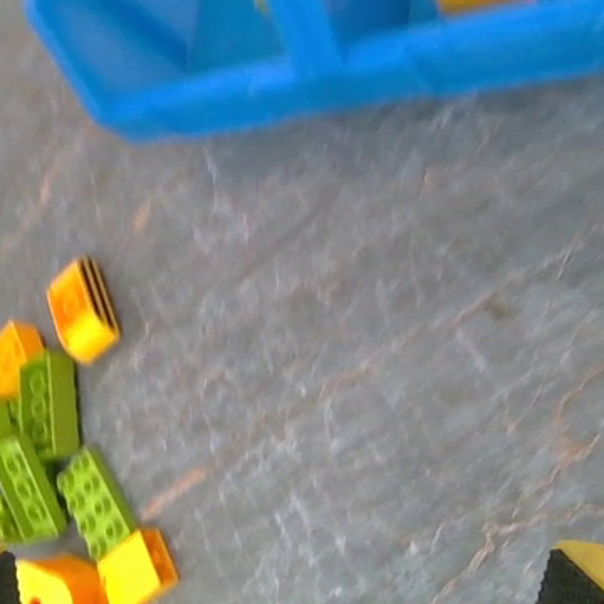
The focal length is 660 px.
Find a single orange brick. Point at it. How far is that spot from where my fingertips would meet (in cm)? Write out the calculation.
Where the fingertips would meet: at (278, 570), depth ≈ 9.3 cm
Single orange brick: at (86, 307), depth ≈ 40.0 cm
Forward = object depth - fingertip depth = 40.0 - 9.3 = 30.7 cm
Right of the fingertips ≈ -11.6 cm
Down from the fingertips ≈ -4.5 cm
Straight-line distance = √(forward² + right² + down²) = √(30.7² + (-11.6)² + (-4.5)²) = 33.1 cm
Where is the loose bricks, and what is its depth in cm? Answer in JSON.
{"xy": [42, 463], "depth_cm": 40.4}
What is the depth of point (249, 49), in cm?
39.2
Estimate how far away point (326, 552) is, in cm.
30.5
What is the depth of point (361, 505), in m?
0.300
